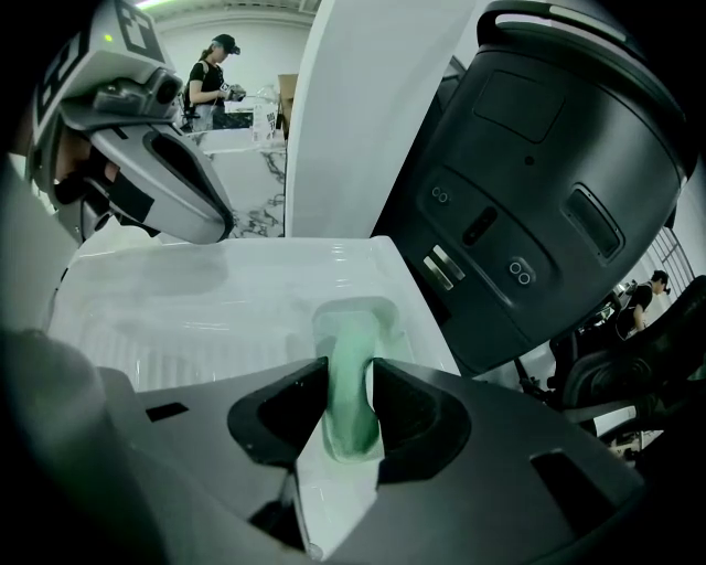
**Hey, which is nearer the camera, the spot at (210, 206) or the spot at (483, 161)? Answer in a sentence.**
Of the spot at (210, 206) and the spot at (483, 161), the one in front from the camera's view is the spot at (210, 206).

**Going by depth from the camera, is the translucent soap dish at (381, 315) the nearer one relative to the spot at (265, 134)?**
Yep.

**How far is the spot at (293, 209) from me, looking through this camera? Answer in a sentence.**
In this image, the depth of the spot at (293, 209) is roughly 34.6 cm.

